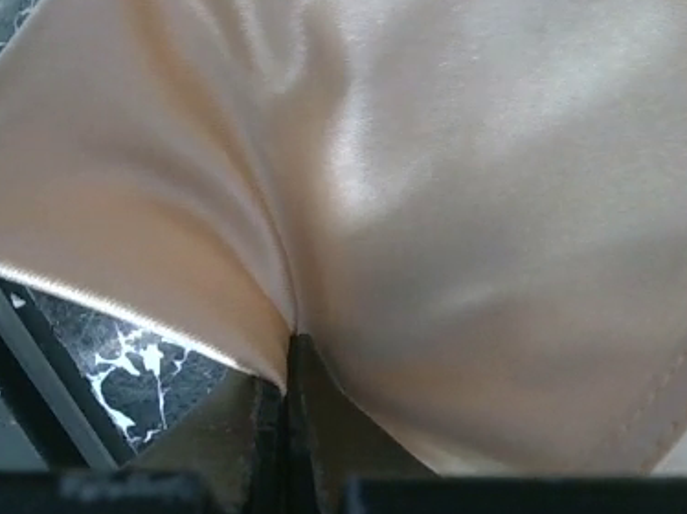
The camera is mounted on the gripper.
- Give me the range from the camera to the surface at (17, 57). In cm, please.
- Approx. 11 cm
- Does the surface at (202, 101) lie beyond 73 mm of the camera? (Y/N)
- Y
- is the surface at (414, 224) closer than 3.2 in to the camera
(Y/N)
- N
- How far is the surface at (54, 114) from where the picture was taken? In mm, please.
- Approx. 115 mm
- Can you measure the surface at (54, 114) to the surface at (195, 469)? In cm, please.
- Approx. 7 cm
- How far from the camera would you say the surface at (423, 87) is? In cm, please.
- Approx. 12 cm
